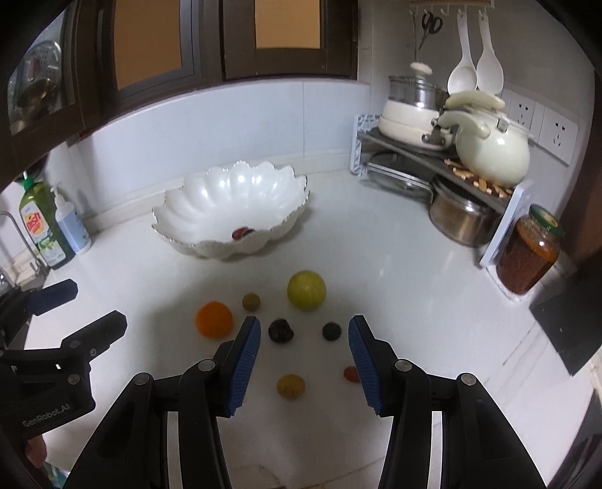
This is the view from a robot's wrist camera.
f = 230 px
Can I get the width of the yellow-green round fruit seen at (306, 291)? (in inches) 2 in
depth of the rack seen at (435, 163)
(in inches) 14 in
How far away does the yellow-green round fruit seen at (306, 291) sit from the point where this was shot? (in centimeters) 27 cm
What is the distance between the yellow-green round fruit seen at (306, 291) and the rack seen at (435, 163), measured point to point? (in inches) 13 in
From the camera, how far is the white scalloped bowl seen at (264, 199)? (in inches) 18 in
